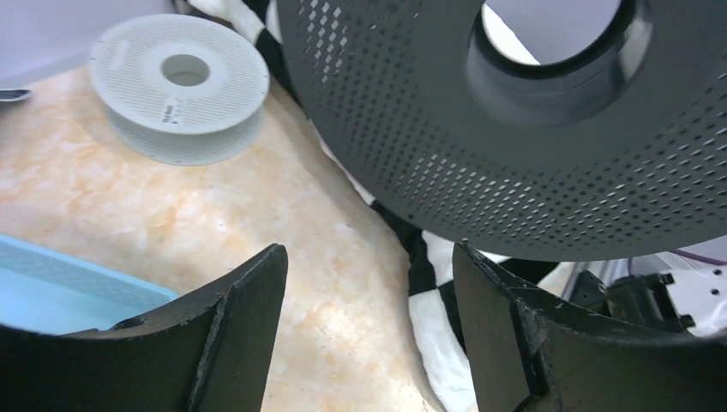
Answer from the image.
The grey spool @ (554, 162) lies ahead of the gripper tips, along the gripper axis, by 2 cm.
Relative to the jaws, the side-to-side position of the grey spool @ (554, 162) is 7 cm to the right.
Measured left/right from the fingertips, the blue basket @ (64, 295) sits 30 cm to the left.
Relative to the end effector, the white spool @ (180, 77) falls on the left.
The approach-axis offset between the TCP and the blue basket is 8 cm.
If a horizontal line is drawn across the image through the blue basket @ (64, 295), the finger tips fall above it.
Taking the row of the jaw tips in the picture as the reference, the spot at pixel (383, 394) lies below it.
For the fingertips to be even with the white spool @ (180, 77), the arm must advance 34 cm.
